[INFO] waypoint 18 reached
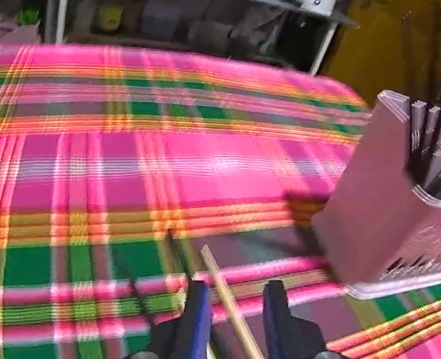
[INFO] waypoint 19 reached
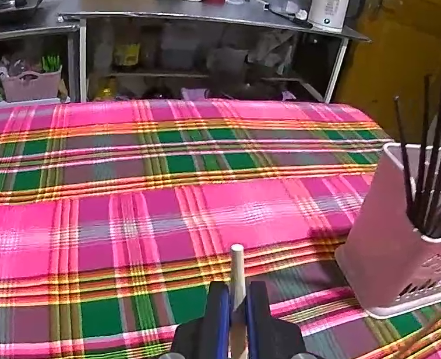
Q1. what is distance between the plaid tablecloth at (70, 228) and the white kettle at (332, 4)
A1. 1.268 m.

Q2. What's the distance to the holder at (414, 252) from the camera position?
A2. 0.262 m.

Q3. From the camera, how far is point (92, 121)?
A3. 0.523 m.

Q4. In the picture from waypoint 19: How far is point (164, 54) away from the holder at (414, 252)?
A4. 1.432 m.

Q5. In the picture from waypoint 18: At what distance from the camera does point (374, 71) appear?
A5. 1.625 m.

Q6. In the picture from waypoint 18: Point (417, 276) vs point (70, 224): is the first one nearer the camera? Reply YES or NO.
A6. NO.

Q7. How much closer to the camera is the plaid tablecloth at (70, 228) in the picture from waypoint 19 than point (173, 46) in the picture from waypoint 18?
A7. 1.117 m.

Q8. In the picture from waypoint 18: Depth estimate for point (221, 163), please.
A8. 0.359 m.

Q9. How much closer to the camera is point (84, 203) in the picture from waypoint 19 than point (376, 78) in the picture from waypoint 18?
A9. 1.282 m.

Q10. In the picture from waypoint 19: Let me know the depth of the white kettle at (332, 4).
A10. 1.213 m.

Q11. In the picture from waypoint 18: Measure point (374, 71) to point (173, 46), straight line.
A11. 0.986 m.

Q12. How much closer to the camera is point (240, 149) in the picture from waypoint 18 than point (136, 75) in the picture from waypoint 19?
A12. 1.092 m.

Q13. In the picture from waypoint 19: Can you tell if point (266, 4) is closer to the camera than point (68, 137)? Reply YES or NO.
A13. NO.

